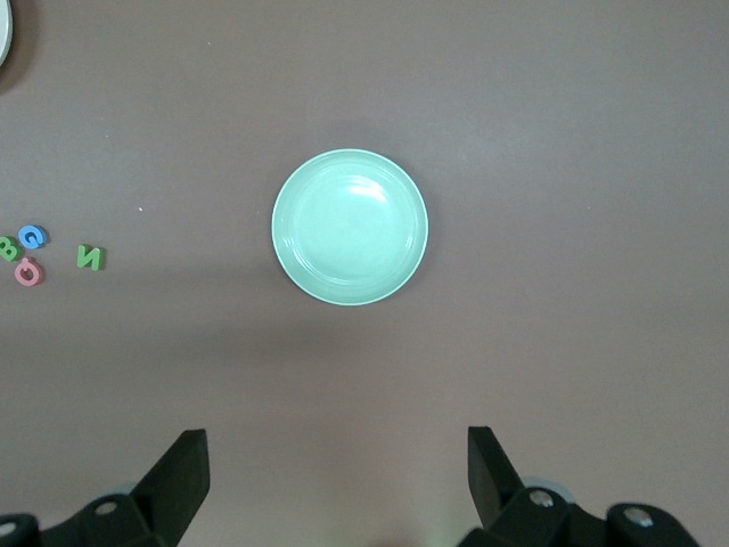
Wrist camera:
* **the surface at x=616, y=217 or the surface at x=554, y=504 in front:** The surface at x=554, y=504.
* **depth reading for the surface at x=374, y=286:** 58.6 centimetres.
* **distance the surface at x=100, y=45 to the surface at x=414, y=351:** 56.8 centimetres.
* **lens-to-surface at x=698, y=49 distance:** 53.5 centimetres.
